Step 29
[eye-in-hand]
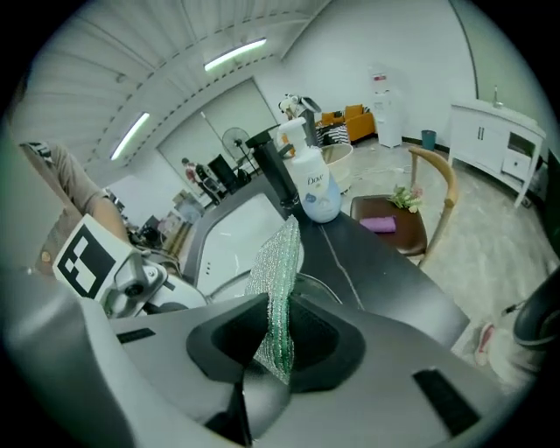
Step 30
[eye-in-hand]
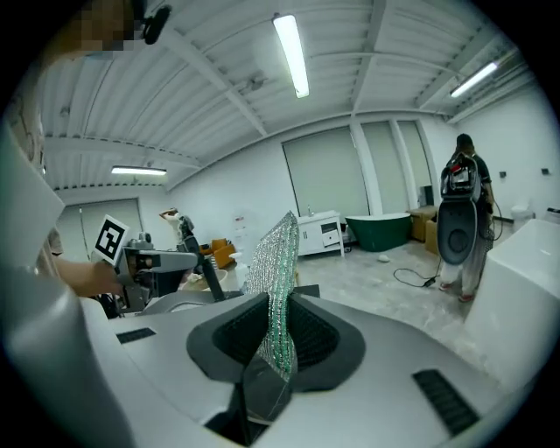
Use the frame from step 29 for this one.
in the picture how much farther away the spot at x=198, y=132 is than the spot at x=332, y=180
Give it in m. Close to 2.56 m.
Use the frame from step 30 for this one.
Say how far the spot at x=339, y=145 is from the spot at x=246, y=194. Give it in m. About 2.39 m apart.
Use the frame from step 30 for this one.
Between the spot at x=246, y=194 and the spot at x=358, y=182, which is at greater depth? The farther one is the spot at x=246, y=194.
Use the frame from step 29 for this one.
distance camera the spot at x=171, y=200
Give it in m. Maybe 3.24 m.
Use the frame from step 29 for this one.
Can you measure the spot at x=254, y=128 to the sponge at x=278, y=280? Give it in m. Somewhere around 4.26 m.
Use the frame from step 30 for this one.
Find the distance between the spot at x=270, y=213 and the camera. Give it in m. The depth is 2.99 m.
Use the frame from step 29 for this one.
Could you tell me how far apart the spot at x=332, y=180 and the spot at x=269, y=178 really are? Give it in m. Somewhere around 0.16 m.
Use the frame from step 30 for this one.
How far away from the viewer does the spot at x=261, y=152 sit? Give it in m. The depth is 2.78 m.
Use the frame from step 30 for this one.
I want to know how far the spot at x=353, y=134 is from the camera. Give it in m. Approximately 2.25 m.
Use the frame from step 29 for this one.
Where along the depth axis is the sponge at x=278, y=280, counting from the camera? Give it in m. It's roughly 0.10 m from the lens.
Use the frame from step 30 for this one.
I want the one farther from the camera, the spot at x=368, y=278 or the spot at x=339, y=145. The spot at x=339, y=145 sits farther back.
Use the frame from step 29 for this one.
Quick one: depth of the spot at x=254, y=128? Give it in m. 3.16 m.
